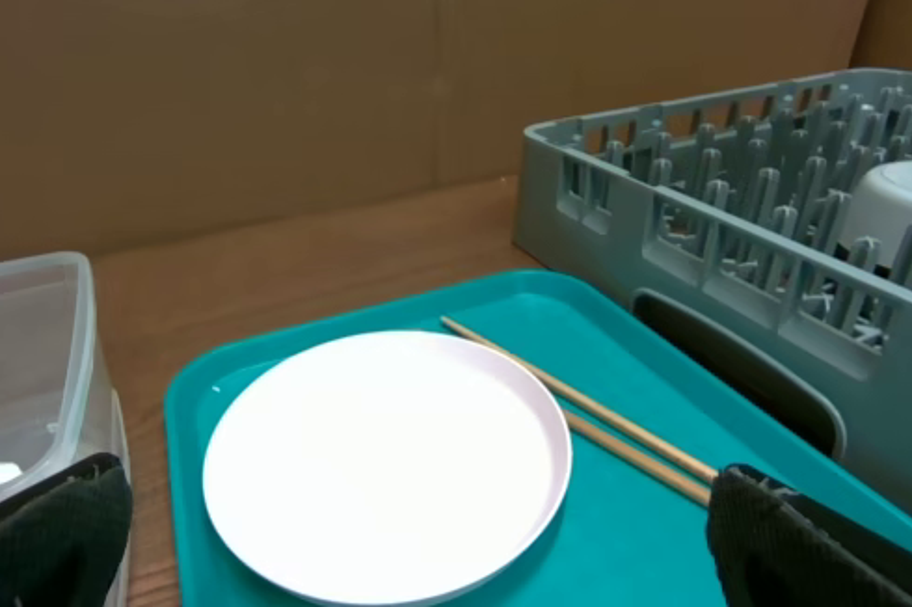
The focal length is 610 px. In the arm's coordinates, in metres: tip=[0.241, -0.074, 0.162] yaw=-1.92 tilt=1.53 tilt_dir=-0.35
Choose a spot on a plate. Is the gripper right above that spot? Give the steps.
Plate: pixel (386, 470)
Where the gripper would land: below the picture
Error right in the picture ≈ -0.023 m
Error up in the picture ≈ 0.160 m
Picture right, in the arm's axes = (cos(yaw), sin(yaw)) = (cos(-1.92), sin(-1.92)) = (-0.342, -0.940)
Picture up, in the arm's axes = (-sin(yaw), cos(yaw)) = (0.940, -0.342)
Move = error right · picture right + error up · picture up = -0.023 · (-0.342, -0.940) + 0.160 · (0.940, -0.342) = (0.158, -0.033) m
Goal = tip + move = (0.241, -0.074) + (0.158, -0.033) = (0.399, -0.107) m
Length of the move = √(0.158² + (-0.033)²) = 0.161 m
Lined up (within 0.02 m)? 0.161 ≥ 0.02, so no
